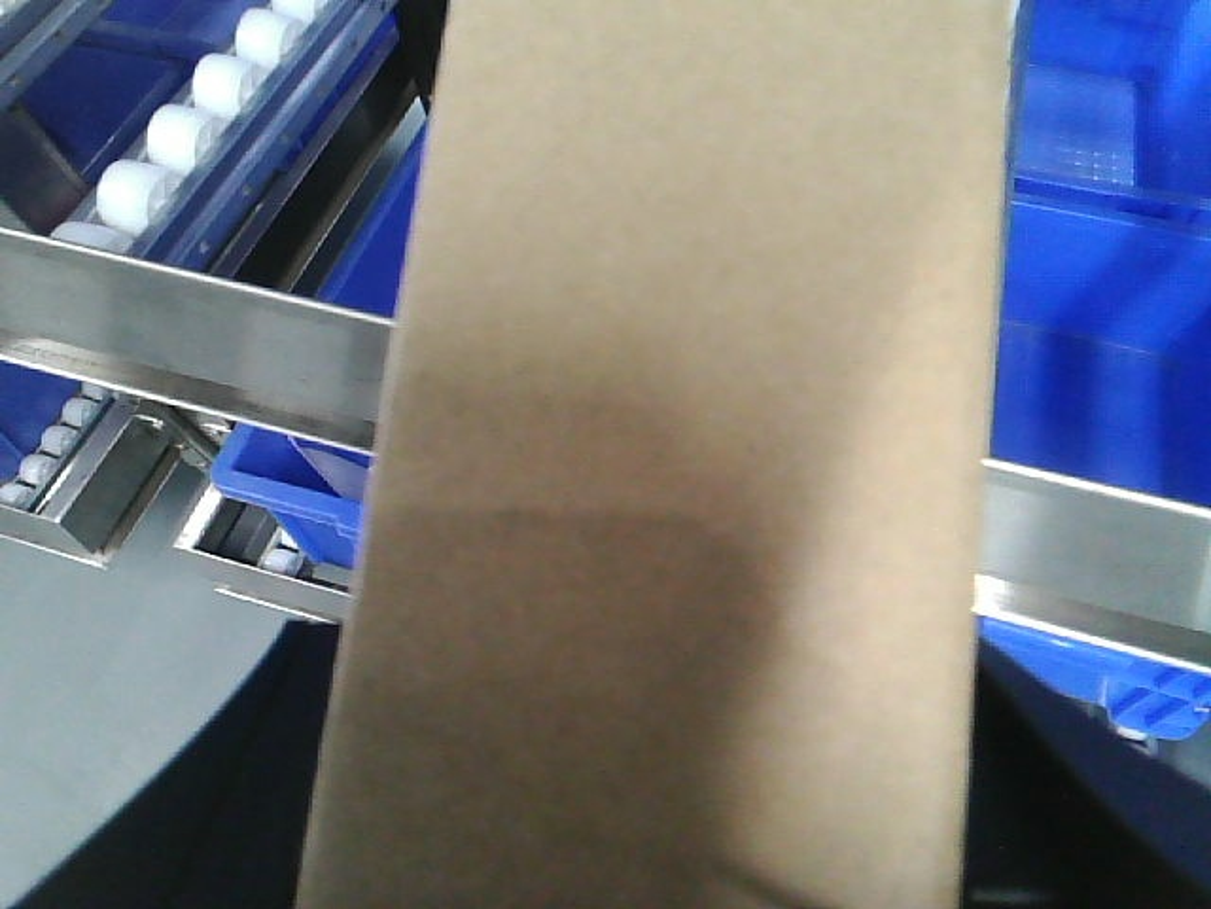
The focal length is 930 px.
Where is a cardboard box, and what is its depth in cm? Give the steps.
Location: (682, 455)
Edge pixels: (378, 436), (978, 475)
Apparent size = sqrt((978 - 378)^2 + (475 - 436)^2) = 601 px
Physical size: about 5.0 cm
Distance = focal length * physical size / apparent size = 930 * 5.0 / 601 = 7.7 cm
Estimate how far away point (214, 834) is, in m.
0.07
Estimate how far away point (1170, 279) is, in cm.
82.8
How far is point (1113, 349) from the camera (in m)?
0.87
